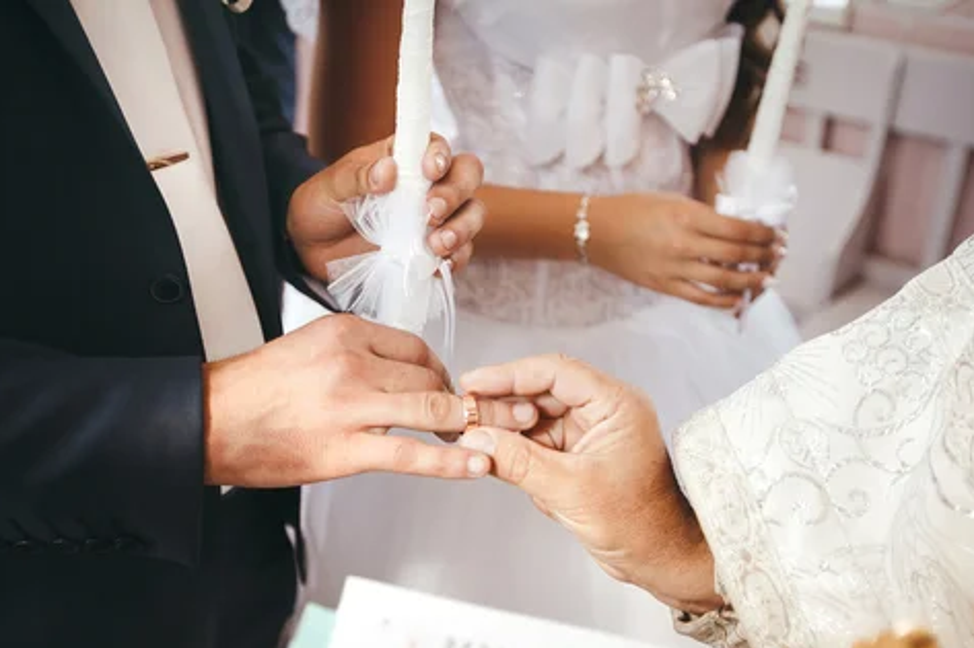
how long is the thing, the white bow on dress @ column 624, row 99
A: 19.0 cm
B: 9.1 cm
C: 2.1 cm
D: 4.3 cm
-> A
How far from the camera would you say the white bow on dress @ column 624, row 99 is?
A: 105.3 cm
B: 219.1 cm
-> A
